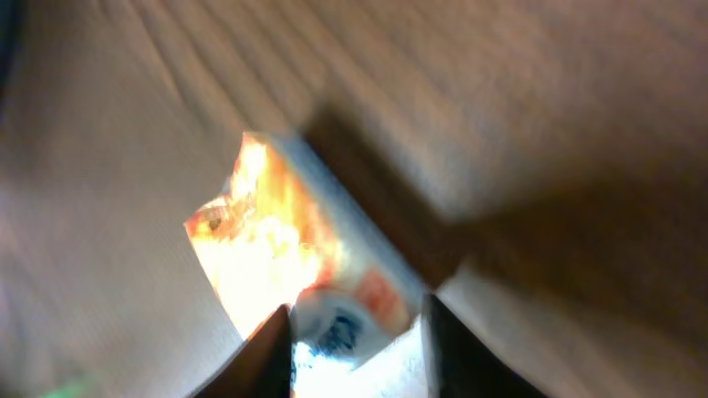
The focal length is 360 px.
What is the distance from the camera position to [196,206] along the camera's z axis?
0.162 metres

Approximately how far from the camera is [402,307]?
0.091 meters

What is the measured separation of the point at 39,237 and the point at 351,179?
23.7cm

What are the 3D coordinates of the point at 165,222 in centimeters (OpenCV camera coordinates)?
(-9.0, 1.2, 17.4)

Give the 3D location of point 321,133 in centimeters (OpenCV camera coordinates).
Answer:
(-1.0, -2.3, 12.8)

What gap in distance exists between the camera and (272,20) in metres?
0.131

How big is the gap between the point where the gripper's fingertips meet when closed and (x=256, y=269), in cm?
3.1

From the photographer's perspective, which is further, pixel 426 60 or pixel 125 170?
pixel 125 170

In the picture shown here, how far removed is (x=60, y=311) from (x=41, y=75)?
0.149 m

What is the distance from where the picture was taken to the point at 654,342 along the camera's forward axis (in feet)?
0.297

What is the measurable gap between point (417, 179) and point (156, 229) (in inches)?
5.34

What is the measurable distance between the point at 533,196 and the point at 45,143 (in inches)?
10.49

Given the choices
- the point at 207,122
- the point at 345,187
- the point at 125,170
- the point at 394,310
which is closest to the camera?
the point at 394,310

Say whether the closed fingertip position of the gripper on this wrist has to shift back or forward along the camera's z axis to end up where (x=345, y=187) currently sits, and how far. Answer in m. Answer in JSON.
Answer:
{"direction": "forward", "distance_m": 0.031}

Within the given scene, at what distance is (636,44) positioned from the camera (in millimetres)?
85

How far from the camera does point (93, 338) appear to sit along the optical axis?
219mm

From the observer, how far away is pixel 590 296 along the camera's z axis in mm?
96

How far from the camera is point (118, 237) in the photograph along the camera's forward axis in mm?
193

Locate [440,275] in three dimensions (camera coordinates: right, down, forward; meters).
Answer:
(0.029, 0.025, 0.114)

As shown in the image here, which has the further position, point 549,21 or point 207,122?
point 207,122

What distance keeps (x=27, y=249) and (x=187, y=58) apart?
0.664 feet

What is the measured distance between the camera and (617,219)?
0.091 m

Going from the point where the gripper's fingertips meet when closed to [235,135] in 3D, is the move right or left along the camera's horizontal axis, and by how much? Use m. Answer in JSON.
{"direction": "left", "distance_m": 0.047}

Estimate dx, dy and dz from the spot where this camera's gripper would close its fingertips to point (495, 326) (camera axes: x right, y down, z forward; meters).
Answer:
(0.044, 0.004, 0.013)

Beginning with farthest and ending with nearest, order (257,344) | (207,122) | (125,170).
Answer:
(125,170)
(207,122)
(257,344)

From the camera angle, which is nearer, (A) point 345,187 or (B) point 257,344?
(B) point 257,344
